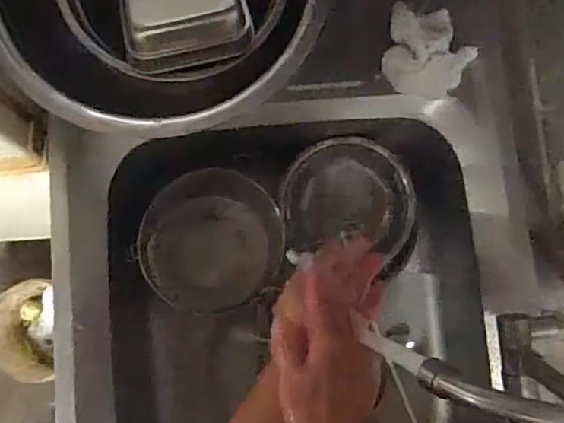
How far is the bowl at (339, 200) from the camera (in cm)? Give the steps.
Edge pixels: (381, 145), (381, 278)
Actual size ≈ 16.6 cm
Size in pixels = 278 - 145 = 133 px
Focal length ≈ 570 px
Depth = focal length · actual size / size in pixels = 570 · 16.6 / 133 = 71.1 cm
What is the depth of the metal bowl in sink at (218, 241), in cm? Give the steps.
Edge pixels: (135, 243), (284, 242)
Actual size ≈ 19.2 cm
Size in pixels = √((284 - 135)² + (243 - 242)²) = 149 px
Depth = focal length · actual size / size in pixels = 570 · 19.2 / 149 = 73.4 cm
